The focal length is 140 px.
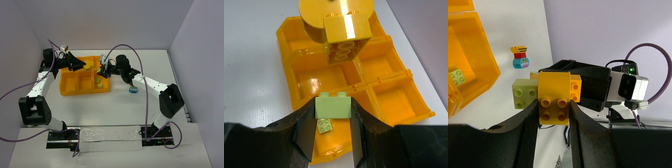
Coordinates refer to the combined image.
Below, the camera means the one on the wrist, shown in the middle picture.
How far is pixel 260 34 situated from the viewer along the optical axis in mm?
422

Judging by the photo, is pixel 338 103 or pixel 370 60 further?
pixel 370 60

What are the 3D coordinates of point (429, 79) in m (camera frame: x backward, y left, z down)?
(-0.481, -0.323, -0.014)

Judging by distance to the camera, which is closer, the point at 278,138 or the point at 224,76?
the point at 278,138

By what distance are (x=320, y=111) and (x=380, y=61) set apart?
1.255ft

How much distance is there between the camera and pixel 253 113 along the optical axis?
0.327 m

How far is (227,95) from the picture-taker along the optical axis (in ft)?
1.090

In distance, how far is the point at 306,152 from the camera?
0.307 feet

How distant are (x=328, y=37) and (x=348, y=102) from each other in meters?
0.064

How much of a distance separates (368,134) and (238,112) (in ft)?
1.214

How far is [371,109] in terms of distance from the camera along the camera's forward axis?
313mm

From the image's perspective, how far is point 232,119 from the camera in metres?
0.313

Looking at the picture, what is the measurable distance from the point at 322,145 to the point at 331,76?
187 millimetres

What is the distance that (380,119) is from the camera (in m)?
0.300

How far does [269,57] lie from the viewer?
395 mm

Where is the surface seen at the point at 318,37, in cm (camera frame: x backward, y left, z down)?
(-13.6, 2.0, -4.5)

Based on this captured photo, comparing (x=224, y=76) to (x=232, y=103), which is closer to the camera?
(x=232, y=103)
